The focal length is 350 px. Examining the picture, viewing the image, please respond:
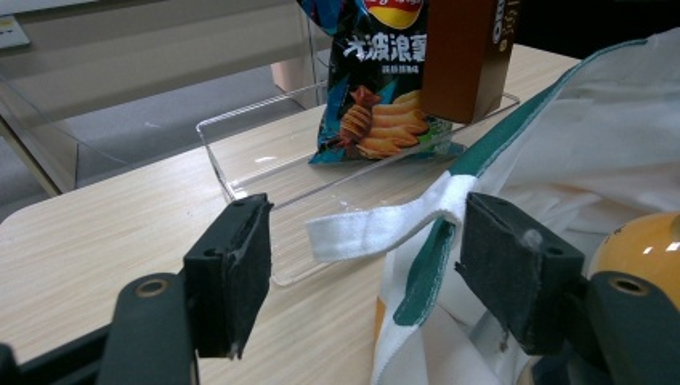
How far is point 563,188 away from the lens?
25.5cm

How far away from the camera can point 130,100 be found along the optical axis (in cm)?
133.5

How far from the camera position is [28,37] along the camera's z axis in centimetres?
109.0

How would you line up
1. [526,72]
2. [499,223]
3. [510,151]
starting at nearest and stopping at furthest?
[499,223] → [510,151] → [526,72]

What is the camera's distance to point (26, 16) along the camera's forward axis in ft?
3.500

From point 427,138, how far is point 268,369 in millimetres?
240

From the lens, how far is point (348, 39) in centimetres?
30.0

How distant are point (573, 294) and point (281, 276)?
0.762 feet

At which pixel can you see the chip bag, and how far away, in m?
[385, 79], 0.304 m

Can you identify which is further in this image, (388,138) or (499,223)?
(388,138)

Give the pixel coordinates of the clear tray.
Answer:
[241,172]

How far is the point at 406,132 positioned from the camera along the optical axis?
332 millimetres

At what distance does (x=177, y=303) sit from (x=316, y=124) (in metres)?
0.414

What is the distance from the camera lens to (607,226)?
25.0 cm

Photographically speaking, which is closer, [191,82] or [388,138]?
[388,138]

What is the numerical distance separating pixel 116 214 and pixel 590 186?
0.422m

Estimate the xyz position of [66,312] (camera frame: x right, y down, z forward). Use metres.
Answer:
(-0.212, 0.092, 0.268)

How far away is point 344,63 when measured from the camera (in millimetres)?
308

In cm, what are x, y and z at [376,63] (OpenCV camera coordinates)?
(3.1, -11.1, 29.9)
